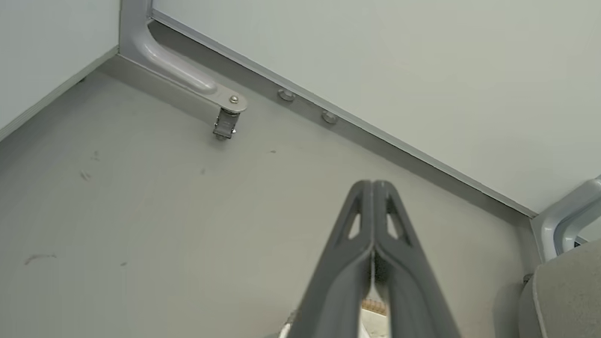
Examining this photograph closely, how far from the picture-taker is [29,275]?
1.517 feet

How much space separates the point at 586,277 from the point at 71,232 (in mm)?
739

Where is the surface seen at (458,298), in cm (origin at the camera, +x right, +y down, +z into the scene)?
(30.2, 25.0, 65.6)

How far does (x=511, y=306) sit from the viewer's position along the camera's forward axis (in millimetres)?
689

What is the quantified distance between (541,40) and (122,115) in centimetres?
70.9

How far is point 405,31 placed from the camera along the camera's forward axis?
0.61 metres

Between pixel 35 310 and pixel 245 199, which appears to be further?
pixel 245 199

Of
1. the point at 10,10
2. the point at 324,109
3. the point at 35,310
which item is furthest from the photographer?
the point at 324,109

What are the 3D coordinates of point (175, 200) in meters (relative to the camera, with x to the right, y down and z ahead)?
(-0.186, 0.047, 0.588)

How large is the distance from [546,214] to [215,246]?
2.418 feet

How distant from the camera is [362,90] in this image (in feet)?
2.31

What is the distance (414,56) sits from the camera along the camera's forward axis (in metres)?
0.63

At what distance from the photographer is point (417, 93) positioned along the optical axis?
68.0 centimetres

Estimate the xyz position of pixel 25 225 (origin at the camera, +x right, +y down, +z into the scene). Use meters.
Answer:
(-0.336, 0.070, 0.494)

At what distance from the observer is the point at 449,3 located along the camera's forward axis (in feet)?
1.83

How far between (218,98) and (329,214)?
0.28 m

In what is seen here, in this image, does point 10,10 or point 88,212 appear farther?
point 88,212

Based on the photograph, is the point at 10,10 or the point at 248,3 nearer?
the point at 10,10

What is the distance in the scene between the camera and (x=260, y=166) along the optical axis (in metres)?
0.69

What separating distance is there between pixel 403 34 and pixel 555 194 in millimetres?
520

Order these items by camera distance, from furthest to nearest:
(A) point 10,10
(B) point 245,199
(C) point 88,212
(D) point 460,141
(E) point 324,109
(E) point 324,109, (D) point 460,141, (B) point 245,199, (C) point 88,212, (A) point 10,10

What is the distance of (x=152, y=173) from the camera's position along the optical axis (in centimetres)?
60.2

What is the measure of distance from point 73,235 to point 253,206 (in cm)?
24.4
